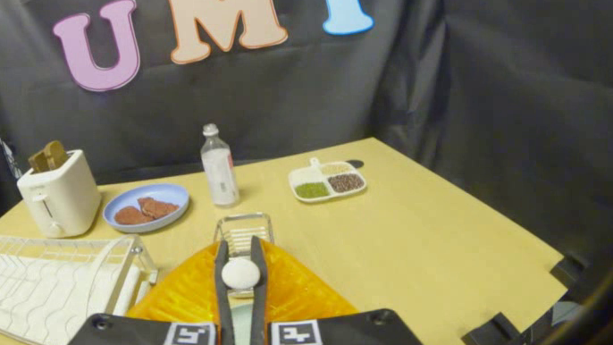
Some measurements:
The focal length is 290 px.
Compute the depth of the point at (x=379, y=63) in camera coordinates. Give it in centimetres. 86 centimetres
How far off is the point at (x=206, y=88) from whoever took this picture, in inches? 31 inches
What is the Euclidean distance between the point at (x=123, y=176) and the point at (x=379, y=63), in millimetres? 940 millimetres
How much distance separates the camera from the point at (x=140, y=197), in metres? 0.62 metres
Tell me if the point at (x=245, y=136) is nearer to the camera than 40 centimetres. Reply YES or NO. NO
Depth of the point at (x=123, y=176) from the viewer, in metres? 0.84 metres
